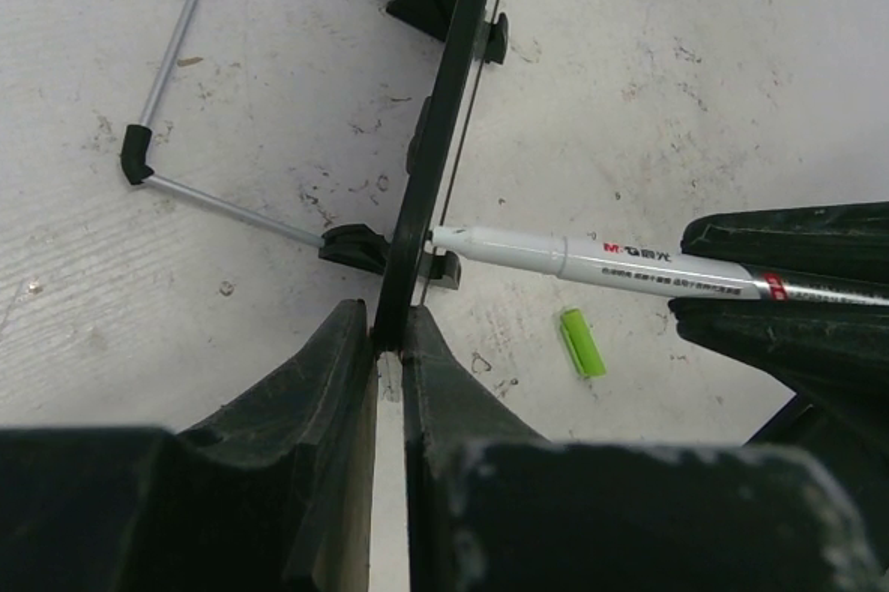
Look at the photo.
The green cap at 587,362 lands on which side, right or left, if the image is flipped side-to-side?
left
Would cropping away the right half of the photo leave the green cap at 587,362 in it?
no
